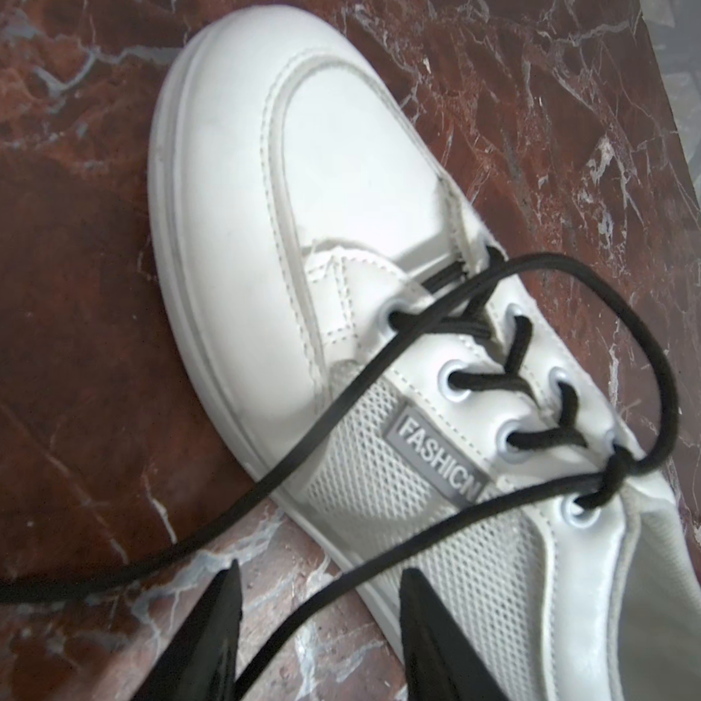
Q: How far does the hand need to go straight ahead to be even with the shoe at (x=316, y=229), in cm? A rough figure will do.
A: 3 cm
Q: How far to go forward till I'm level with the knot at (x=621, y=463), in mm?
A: 12 mm
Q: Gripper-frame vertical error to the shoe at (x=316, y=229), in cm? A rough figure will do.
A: up: 7 cm
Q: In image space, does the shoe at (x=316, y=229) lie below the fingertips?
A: no
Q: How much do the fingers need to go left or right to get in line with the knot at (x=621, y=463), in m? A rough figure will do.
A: right: 0.07 m
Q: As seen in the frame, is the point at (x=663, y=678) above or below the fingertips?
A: below
